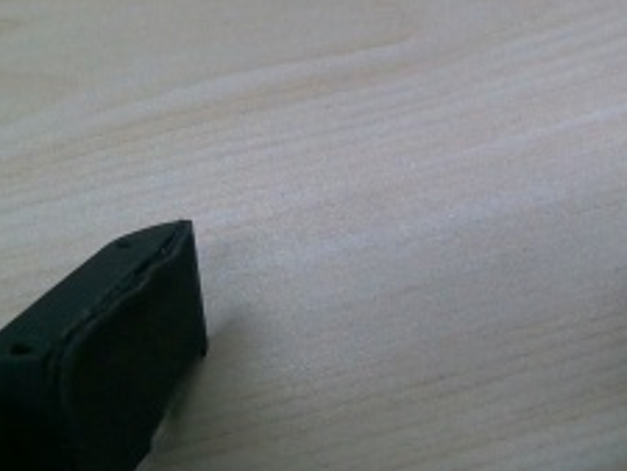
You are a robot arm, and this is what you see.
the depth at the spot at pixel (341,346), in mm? Depth: 104 mm.
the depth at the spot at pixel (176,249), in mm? Depth: 86 mm.
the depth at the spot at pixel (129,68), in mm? Depth: 138 mm.
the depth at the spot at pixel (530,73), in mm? Depth: 123 mm.
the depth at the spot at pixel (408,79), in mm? Depth: 126 mm.
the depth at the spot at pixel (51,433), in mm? Depth: 66 mm.
